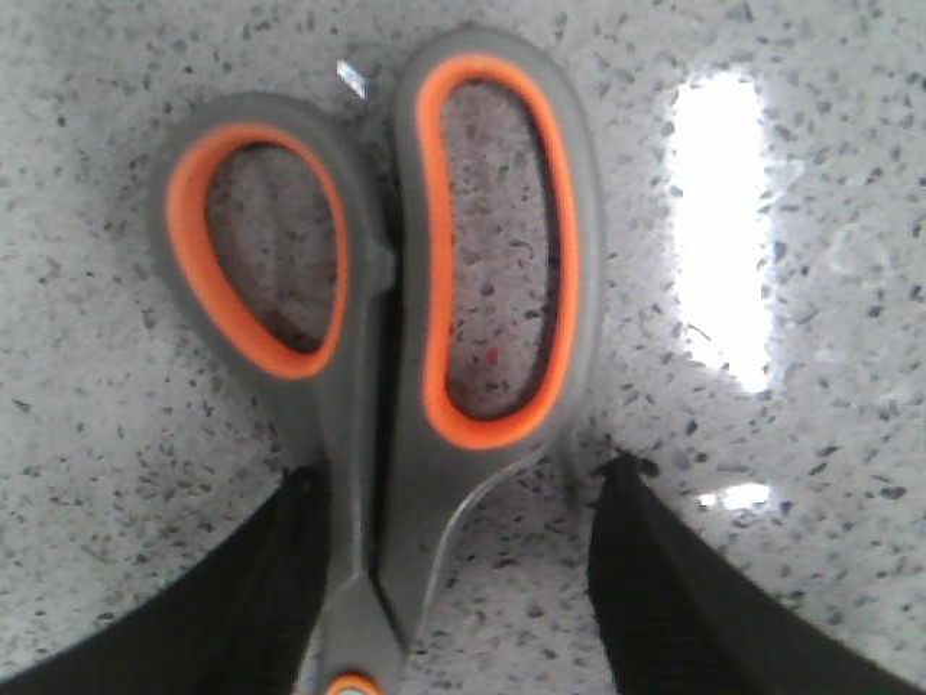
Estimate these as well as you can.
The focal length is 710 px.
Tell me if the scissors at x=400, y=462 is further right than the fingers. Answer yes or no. no
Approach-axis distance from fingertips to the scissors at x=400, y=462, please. Along the tool axis, the scissors at x=400, y=462 sits beyond the tool tip by 0.9 cm.
